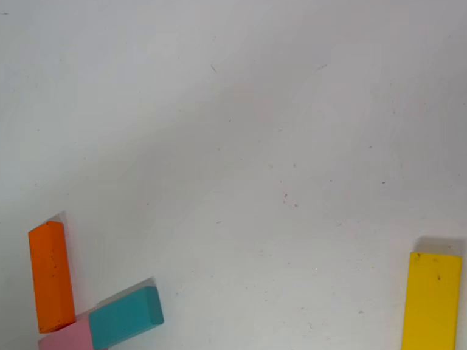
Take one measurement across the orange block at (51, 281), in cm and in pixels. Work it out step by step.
Physical size: about 8.9 cm
Edges: (45, 223), (57, 329)
Size in pixels = sqrt((57 - 45)^2 + (329 - 223)^2) = 107 px
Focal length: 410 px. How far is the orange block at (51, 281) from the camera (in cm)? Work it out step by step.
Distance from the camera = focal length * physical size / size in pixels = 410 * 8.9 / 107 = 34.1 cm
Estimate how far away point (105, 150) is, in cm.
36.7
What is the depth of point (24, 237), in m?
0.386
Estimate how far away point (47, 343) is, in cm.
34.1
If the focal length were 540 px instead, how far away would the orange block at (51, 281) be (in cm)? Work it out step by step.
Distance from the camera = focal length * physical size / size in pixels = 540 * 8.9 / 107 = 44.9 cm
